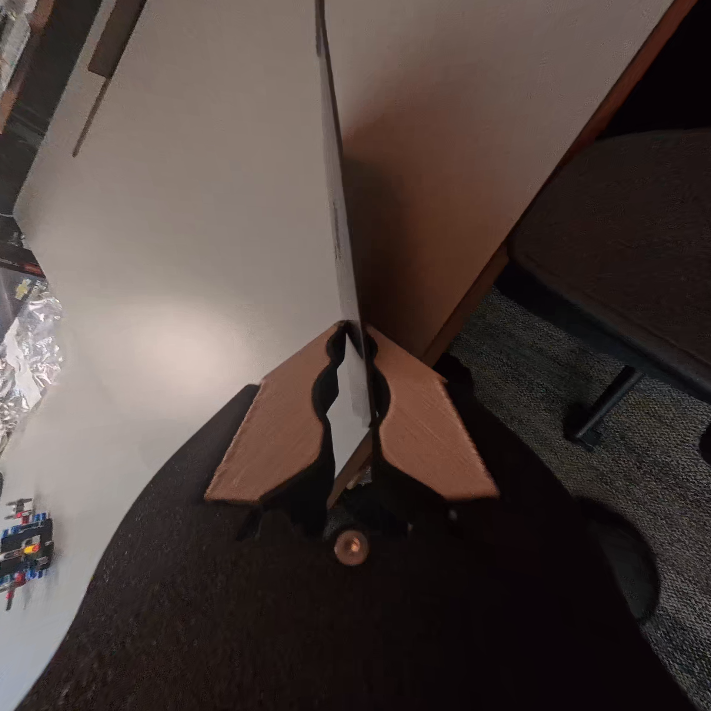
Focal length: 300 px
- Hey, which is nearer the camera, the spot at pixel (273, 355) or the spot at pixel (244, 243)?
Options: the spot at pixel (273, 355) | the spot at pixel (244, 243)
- the spot at pixel (273, 355)
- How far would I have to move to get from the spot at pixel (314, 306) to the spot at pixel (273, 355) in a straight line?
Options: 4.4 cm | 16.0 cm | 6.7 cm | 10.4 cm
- 4.4 cm
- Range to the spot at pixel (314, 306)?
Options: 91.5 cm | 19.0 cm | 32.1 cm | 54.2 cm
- 19.0 cm
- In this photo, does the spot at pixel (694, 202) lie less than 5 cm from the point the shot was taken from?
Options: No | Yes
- No
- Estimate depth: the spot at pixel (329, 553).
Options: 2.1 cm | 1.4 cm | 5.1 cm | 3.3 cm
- 5.1 cm
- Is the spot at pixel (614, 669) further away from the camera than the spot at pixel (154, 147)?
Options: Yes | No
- No
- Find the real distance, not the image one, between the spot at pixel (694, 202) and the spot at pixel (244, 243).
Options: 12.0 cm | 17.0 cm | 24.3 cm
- 24.3 cm
